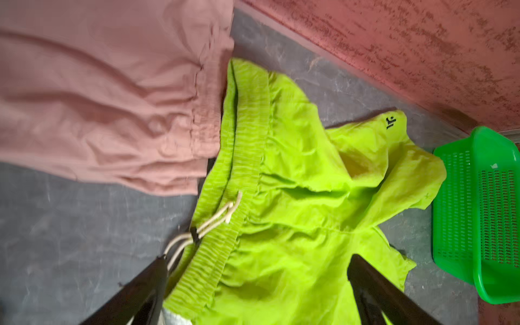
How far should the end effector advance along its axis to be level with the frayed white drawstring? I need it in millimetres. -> 142 mm
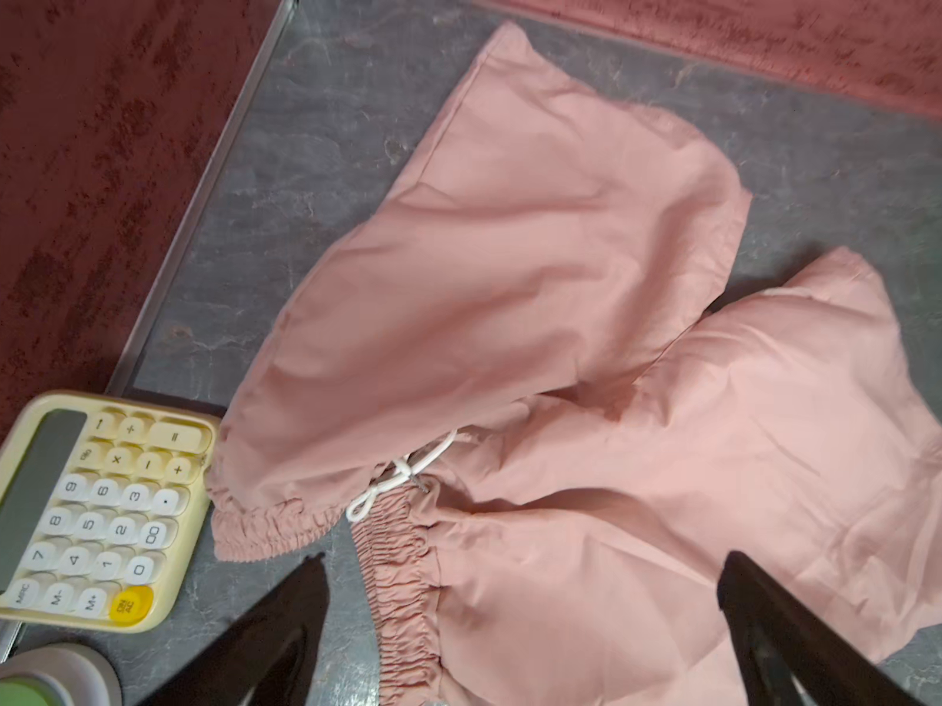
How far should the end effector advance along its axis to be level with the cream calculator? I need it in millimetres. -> 118 mm
